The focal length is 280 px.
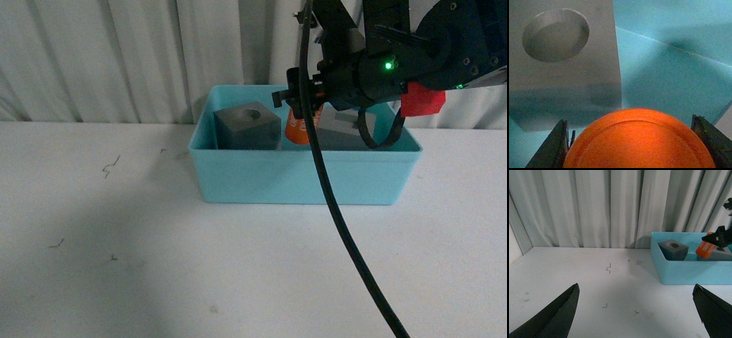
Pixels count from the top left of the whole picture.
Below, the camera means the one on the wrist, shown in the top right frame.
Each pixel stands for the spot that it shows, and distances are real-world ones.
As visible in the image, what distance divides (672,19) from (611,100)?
109 mm

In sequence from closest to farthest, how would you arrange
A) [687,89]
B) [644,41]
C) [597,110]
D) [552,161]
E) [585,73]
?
1. [552,161]
2. [585,73]
3. [597,110]
4. [687,89]
5. [644,41]

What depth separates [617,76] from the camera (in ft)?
0.639

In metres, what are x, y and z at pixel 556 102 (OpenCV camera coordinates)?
(-0.048, 0.014, 0.205)

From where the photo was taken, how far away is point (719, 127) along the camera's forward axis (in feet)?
0.581

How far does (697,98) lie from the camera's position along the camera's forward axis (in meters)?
0.274

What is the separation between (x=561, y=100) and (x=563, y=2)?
0.274 feet

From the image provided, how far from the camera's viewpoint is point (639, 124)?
0.288 feet

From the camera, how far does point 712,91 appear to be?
0.911 ft

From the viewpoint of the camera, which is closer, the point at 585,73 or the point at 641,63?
the point at 585,73

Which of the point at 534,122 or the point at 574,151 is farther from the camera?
the point at 534,122

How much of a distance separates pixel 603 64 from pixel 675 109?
10.2 cm

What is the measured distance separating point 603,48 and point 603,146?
13.0cm

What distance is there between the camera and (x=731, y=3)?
0.756 feet

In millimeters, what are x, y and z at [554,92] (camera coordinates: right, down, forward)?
(-46, 6, 192)

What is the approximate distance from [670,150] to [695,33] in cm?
20.8

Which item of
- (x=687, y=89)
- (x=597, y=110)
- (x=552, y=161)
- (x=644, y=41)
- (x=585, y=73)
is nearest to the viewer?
(x=552, y=161)

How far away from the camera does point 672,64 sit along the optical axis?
0.293 metres

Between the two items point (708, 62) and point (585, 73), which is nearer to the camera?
point (585, 73)

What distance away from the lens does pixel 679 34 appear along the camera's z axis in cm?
28.4

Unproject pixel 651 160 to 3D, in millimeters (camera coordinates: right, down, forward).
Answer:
(9, 22, 85)

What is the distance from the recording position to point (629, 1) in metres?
0.275

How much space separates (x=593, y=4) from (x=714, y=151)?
175mm
